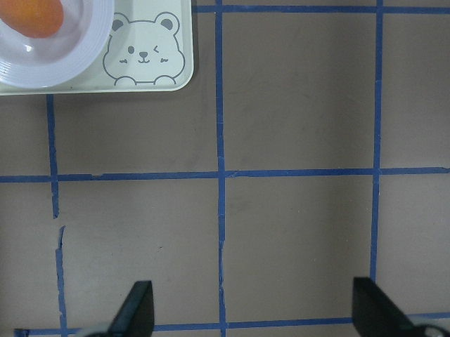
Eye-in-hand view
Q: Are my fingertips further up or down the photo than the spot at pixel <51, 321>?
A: The fingertips are further up in the photo.
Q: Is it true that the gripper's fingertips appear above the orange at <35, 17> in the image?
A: No.
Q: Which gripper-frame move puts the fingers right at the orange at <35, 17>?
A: I can touch the orange at <35, 17> with my fingertips by moving 24.7cm to the left, 21.5cm up and 26.4cm forward.
